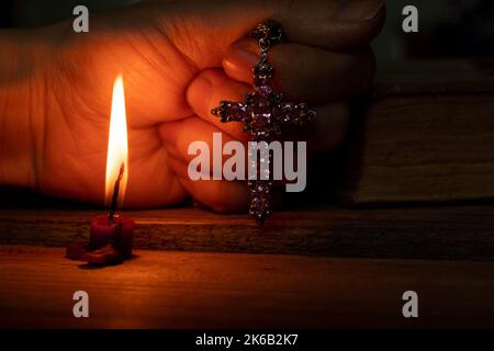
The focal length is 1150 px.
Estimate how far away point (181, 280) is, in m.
0.373
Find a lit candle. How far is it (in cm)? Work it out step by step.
Position in the image: (115, 185)
Opposite edges: (104, 262), (120, 76)
Span in pixels = sqrt((120 - 104)^2 + (262 - 76)^2) = 187 px
Actual span: about 6.3 cm
Distance from the camera = focal length * actual span / span in pixels = 1150 * 6.3 / 187 = 38.7 cm
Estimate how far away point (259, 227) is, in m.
0.408
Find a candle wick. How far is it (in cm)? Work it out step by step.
Position in the image: (115, 194)
Opposite edges: (110, 221), (122, 162)
Span in pixels = sqrt((122 - 110)^2 + (221 - 162)^2) = 60 px
Actual span: about 2.0 cm
Distance from the camera = focal length * actual span / span in pixels = 1150 * 2.0 / 60 = 38.3 cm
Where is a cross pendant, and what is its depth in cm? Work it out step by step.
Position in the image: (264, 119)
Opposite edges: (259, 222), (268, 22)
Span in pixels = sqrt((268 - 259)^2 + (222 - 22)^2) = 200 px
Actual span: about 7.1 cm
Distance from the camera = focal length * actual span / span in pixels = 1150 * 7.1 / 200 = 40.8 cm
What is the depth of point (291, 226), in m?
0.406
